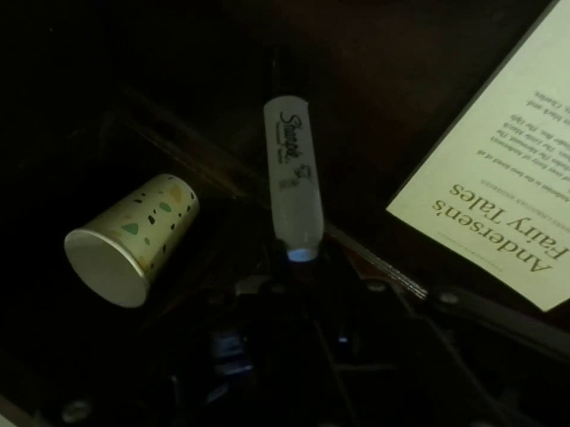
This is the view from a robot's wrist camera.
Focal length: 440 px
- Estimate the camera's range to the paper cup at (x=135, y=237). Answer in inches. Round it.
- about 14 in
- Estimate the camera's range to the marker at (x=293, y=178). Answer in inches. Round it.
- about 7 in
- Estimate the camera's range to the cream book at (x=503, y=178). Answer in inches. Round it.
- about 11 in
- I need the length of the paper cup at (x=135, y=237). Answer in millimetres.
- about 126 mm
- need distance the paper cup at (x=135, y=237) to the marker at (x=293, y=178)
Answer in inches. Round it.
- about 8 in
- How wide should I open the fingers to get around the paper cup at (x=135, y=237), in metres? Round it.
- about 0.07 m
